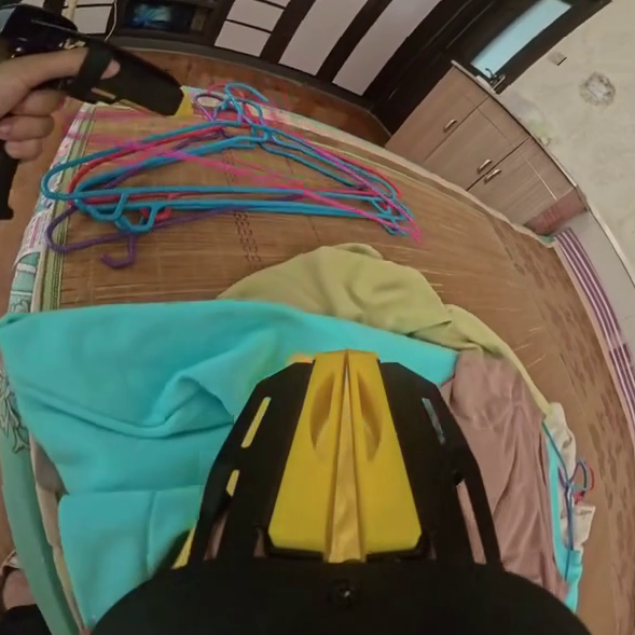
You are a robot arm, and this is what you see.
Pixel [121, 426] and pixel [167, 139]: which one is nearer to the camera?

pixel [121, 426]

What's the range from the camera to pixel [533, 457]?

32.2 cm

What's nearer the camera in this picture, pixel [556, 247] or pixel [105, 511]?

pixel [105, 511]

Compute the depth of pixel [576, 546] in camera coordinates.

28.5 cm

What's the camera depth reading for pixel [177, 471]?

14.0 cm

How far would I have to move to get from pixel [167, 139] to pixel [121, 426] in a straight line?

31.9 cm

